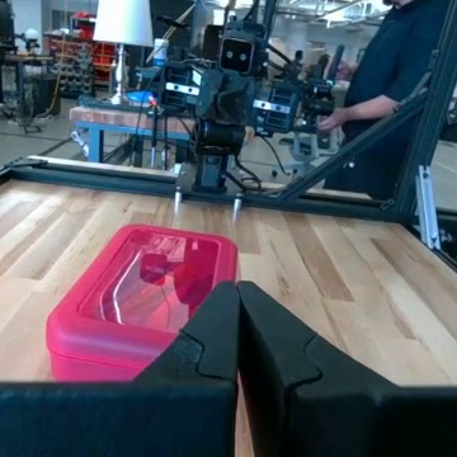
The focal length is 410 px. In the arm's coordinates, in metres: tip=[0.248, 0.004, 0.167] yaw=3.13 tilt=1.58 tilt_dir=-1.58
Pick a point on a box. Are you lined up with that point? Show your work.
Box: at (151, 278)
Spot straight below the gripper: below the image
Gap right in the image ≈ -0.049 m
Gap up in the image ≈ 0.265 m
Image right, in the arm's axes = (cos(yaw), sin(yaw)) = (cos(3.13), sin(3.13)) = (-1.000, 0.012)
Image up, in the arm's axes = (-sin(yaw), cos(yaw)) = (-0.012, -1.000)
Move = gap right × image right + gap up × image up = -0.049 × (-1.000, 0.012) + 0.265 × (-0.012, -1.000) = (0.046, -0.266) m
New position = tip + move = (0.248, 0.004) + (0.046, -0.266) = (0.294, -0.262) m
Length of the move = √(0.046² + (-0.266)²) = 0.270 m
Lined up (within 0.02 m)? 0.270 ≥ 0.02, so no
